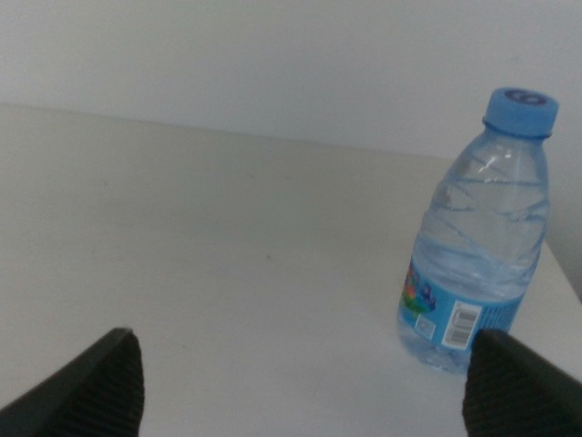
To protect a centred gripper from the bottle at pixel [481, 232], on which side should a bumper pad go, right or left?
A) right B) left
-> A) right
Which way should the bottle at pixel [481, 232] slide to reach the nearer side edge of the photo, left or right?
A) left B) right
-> B) right
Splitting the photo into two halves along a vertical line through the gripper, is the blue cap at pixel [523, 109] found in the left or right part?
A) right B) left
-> A) right
